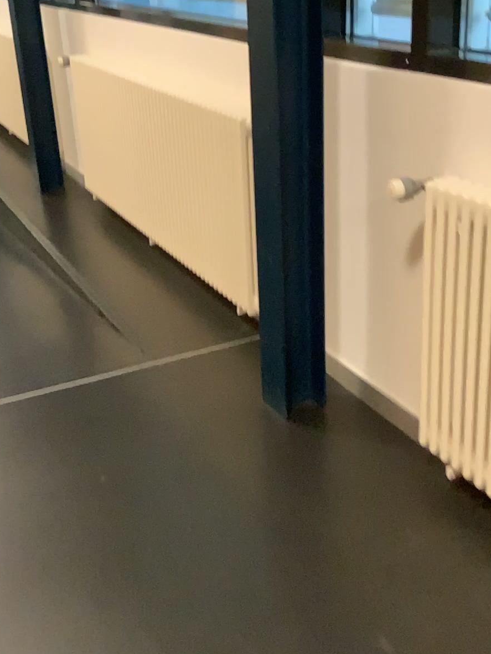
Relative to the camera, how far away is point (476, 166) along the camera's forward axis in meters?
2.14

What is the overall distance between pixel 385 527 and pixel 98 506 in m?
0.79

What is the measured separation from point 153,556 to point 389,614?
610 millimetres

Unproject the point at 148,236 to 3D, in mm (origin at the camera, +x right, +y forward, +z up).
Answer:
(-476, 4338, 443)

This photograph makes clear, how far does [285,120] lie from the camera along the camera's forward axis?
2511mm

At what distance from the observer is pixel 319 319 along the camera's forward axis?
2.82 meters

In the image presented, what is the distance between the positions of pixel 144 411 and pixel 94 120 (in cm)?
225

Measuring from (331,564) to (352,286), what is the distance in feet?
3.17

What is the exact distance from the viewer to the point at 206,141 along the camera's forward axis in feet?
11.1

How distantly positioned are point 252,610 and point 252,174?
1336 mm

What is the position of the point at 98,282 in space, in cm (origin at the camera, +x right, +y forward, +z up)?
(-68, 408, 20)

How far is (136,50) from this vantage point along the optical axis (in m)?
4.15

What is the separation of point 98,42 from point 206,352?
6.91ft

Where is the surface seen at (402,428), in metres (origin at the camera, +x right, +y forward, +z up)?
(0.48, 2.75, -0.31)

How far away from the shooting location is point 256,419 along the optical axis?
2885 mm

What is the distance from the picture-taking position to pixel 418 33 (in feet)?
7.52

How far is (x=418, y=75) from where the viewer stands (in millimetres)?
2271

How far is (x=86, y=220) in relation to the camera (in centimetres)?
491
